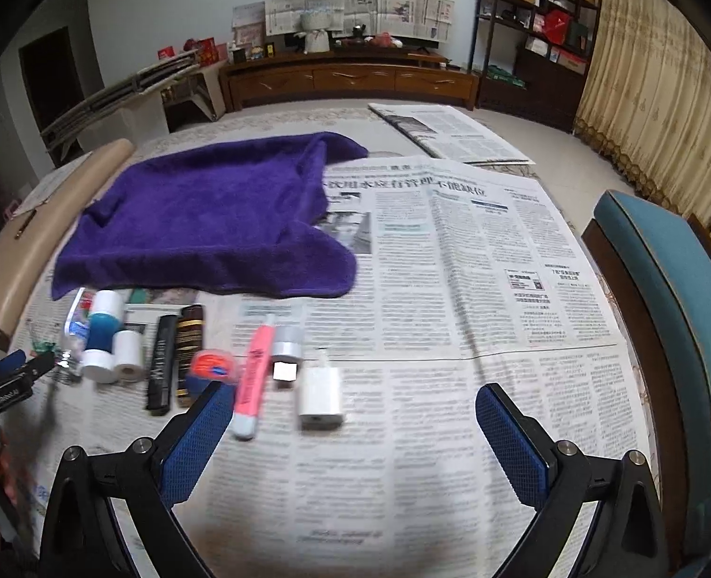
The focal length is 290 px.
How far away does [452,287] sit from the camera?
22.5 centimetres

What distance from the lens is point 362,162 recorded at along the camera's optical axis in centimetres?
34.6

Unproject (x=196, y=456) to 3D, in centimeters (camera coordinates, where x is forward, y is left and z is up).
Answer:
(7.1, 5.1, -5.3)

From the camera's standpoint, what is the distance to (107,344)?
0.539ft

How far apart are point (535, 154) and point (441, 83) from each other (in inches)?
32.23

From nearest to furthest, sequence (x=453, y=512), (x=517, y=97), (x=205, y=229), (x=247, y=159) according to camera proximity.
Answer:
(x=453, y=512)
(x=205, y=229)
(x=247, y=159)
(x=517, y=97)

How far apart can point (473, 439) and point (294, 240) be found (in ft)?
0.594

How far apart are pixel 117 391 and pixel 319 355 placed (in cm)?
17.4

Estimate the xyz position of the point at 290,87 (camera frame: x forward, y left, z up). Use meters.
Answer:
(1.621, 0.442, 1.394)

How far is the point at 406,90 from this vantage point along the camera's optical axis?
1.659 metres

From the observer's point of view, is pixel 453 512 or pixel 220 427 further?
pixel 453 512

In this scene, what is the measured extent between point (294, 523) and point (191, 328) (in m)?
0.153

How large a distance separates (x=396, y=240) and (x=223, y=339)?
16.7 cm

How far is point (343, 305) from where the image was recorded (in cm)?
21.6

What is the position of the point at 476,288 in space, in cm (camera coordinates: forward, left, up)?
(22.4, -9.9, 0.1)

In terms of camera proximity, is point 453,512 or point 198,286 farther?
point 198,286

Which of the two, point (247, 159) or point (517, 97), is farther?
point (517, 97)

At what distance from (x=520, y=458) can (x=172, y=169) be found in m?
0.475

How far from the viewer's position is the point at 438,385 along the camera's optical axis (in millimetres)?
178

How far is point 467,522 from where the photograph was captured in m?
0.121

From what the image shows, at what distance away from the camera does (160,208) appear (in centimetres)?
29.6

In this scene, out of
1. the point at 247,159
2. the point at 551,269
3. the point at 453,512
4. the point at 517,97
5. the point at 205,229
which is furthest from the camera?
the point at 517,97

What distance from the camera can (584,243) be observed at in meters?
0.269
